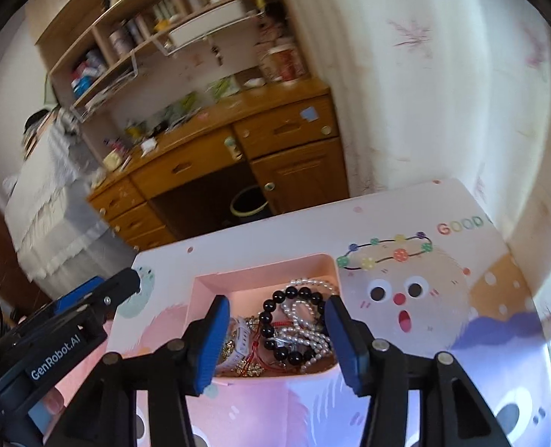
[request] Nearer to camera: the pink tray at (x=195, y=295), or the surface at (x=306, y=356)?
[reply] surface at (x=306, y=356)
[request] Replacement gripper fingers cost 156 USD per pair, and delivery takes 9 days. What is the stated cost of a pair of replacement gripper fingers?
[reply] 156 USD per pair.
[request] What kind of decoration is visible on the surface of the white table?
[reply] The table surface is decorated with colourful cartoon-like designs, including faces with eyes.
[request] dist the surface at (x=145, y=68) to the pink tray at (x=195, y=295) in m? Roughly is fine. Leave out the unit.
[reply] 1.09
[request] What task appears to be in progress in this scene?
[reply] The gripper appears to be reaching towards a container of beaded jewellery, possibly to pick up an item.
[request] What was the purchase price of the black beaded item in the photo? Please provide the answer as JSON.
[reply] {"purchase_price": null, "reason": "The price cannot be determined from the photo."}
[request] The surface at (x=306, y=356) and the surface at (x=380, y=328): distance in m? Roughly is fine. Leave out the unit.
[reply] 0.08
